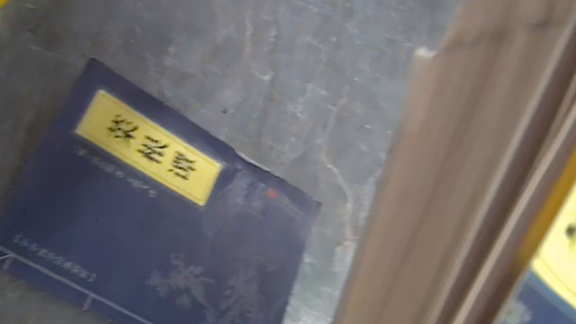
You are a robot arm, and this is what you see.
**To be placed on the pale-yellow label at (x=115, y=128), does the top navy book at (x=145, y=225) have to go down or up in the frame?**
Up

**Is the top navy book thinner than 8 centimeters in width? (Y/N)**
N

